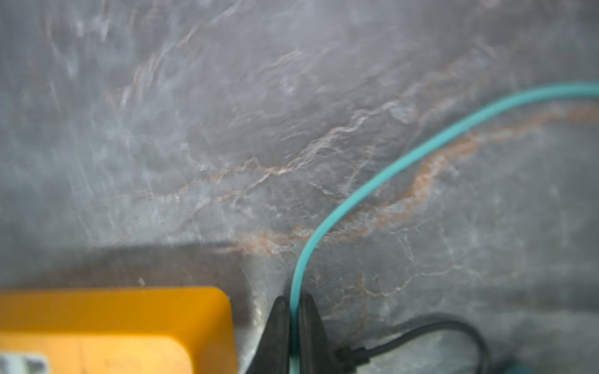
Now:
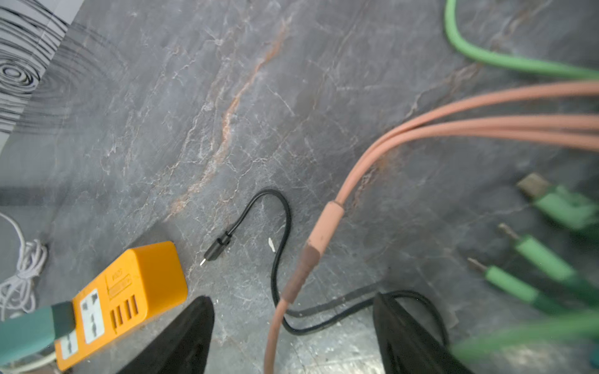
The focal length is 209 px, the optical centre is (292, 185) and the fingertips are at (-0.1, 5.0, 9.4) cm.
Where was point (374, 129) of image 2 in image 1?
out of view
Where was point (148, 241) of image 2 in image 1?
[162, 263]
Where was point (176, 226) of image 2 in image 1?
[244, 275]
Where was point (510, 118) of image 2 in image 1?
out of view
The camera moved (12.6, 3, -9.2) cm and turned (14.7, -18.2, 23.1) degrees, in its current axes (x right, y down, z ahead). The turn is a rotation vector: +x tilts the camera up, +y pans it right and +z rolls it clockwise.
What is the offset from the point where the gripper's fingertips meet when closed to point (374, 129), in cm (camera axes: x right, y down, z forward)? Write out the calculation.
Match in image 1: out of view, so can't triangulate
Depth by eye ≈ 11.0 cm
Right of the camera ≈ 4.3 cm
Down from the camera ≈ -2.7 cm
From the fingertips = (right, down, depth) − fingertips = (4.3, -2.7, 11.0) − (-0.1, 5.0, 9.4) = (4.4, -7.7, 1.6) cm
Would the fingertips close on that exact spot? no
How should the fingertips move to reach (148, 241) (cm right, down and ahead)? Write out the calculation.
Match in image 1: (162, 263)
Lens distortion: small
With the camera's turn undone = (162, 263) rotated by (-14.7, 18.2, -23.1) degrees = (278, 353)
Disparity in x = 278 − 148 = 130 px
Pixels from centre = 278 − 292 = -14 px
Depth = (focal length × move right − pixels from centre × move ahead) ÷ disparity = (209 × 12.6 − (-14) × (-9.2)) ÷ 130 = (2633.4 − 128.8) ÷ 130 = 2504.6 ÷ 130 = 19.3 cm
Right of the camera ≈ -13.3 cm
Down from the camera ≈ 4.8 cm
From the fingertips = (right, down, depth) − fingertips = (-13.3, 4.8, 19.3) − (-0.1, 5.0, 9.4) = (-13.2, -0.2, 9.9) cm
Would the fingertips close on that exact spot? no
